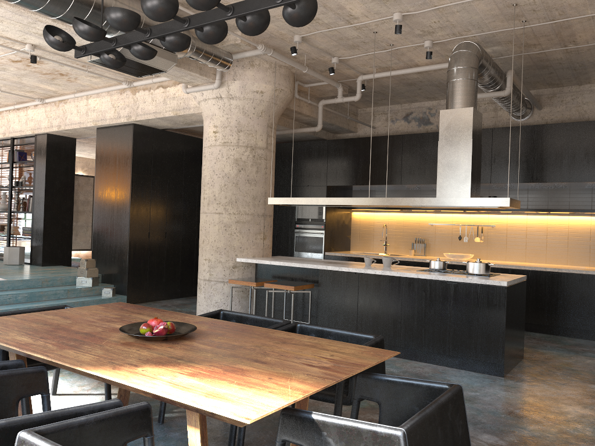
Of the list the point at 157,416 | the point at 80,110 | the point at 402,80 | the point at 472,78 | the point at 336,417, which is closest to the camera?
the point at 336,417

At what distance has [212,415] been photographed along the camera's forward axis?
1.85m

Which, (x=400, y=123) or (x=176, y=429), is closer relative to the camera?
(x=176, y=429)

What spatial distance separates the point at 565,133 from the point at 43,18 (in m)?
6.68

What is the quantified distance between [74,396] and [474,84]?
197 inches

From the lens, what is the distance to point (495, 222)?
8.76 meters

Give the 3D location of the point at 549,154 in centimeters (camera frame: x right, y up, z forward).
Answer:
(361, 98, 739)

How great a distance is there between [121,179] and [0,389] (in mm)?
6726

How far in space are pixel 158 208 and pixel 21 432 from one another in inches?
299

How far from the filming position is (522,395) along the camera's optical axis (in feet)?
14.9

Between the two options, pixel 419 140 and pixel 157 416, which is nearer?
pixel 157 416

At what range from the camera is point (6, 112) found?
10.6 metres

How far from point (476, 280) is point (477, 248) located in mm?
3902

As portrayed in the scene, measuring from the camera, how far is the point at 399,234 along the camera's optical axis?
9723 mm

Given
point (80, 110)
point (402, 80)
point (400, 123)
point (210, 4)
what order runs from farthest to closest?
point (400, 123), point (80, 110), point (402, 80), point (210, 4)

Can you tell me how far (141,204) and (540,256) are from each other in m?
6.64

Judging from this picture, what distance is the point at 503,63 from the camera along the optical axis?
7202mm

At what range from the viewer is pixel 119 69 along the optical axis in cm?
560

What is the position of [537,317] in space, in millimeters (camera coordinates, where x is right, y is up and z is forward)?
(3455, -1361, 7428)

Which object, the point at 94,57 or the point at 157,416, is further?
the point at 94,57

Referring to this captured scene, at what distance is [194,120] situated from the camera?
26.7 ft

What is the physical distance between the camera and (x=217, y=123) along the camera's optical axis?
7.24 m

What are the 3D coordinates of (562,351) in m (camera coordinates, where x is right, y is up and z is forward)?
(3.26, -1.58, 6.34)
